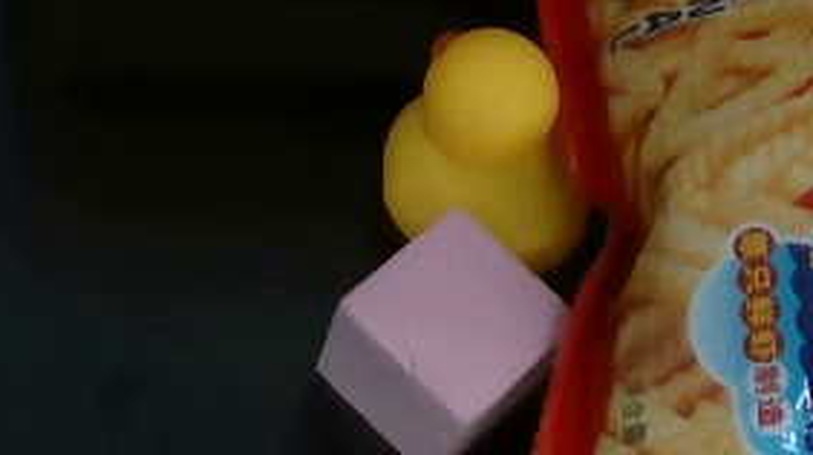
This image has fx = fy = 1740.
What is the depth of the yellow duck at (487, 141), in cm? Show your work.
Actual size ≈ 3.8 cm
Edges: (395, 118), (560, 159)
Apparent size = √((560 − 395)² + (159 − 118)²) = 170 px
Distance = focal length × actual size ÷ apparent size = 1740 × 3.8 ÷ 170 = 38.9 cm
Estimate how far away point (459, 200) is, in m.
0.375
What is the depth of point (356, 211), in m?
0.394
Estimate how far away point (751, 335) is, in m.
0.317
